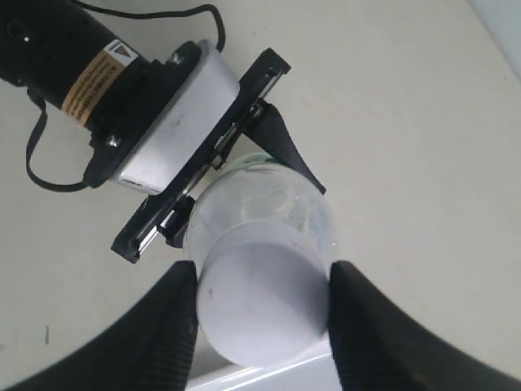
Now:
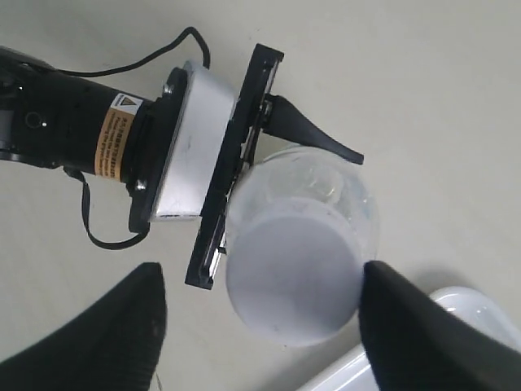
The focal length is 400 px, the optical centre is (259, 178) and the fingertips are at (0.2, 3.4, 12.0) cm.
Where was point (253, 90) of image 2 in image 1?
[250, 90]
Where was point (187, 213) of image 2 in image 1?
[151, 186]
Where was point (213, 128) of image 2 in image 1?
[208, 114]
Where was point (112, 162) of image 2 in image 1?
[85, 104]
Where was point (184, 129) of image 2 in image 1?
[179, 105]
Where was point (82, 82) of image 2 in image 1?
[82, 13]
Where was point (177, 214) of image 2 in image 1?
[140, 184]
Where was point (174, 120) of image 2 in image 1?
[172, 91]
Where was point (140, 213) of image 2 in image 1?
[102, 169]
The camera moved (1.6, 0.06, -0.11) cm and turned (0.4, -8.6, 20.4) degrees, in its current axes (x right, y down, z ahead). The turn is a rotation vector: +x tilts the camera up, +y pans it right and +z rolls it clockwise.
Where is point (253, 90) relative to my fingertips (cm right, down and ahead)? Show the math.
Same point in image 1: (250, 90)
Lens distortion: small
Without the rotation = (250, 90) rotated by (-0.4, 8.6, -20.4) degrees = (279, 91)
Shift in x = 279 − 253 = 26 px
Pixels from centre = 279 − 259 = 20 px
Depth = (focal length × move right − pixels from centre × move ahead) ÷ shift = (400 × 1.6 − 20 × (-0.11)) ÷ 26 = (640 − (-2.2)) ÷ 26 = 642.2 ÷ 26 = 24.7 cm
Right of the camera = (x − centre x) × depth ÷ focal length = (253 − 259) × 24.7 ÷ 400 = -0.4 cm
Down from the camera = (y − centre y) × depth ÷ focal length = (90 − 178) × 24.7 ÷ 400 = -5.4 cm
Offset = (right, down, depth) − fingertips = (-0.4, -5.4, 24.7) − (0.2, 3.4, 12.0) = (-0.6, -8.8, 12.7) cm
Between the fingers? no
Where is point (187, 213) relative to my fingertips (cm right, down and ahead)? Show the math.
Same point in image 1: (151, 186)
Lens distortion: small
Without the rotation = (151, 186) rotated by (-0.4, 8.6, -20.4) degrees = (222, 214)
Shift in x = 222 − 187 = 35 px
Pixels from centre = 222 − 259 = -37 px
Depth = (focal length × move right − pixels from centre × move ahead) ÷ shift = (400 × 1.6 − (-37) × (-0.11)) ÷ 35 = (640 − 4.07) ÷ 35 = 635.93 ÷ 35 = 18.2 cm
Right of the camera = (x − centre x) × depth ÷ focal length = (187 − 259) × 18.2 ÷ 400 = -3.3 cm
Down from the camera = (y − centre y) × depth ÷ focal length = (213 − 178) × 18.2 ÷ 400 = 1.6 cm
Offset = (right, down, depth) − fingertips = (-3.3, 1.6, 18.2) − (0.2, 3.4, 12.0) = (-3.5, -1.8, 6.2) cm
Between the fingers? no
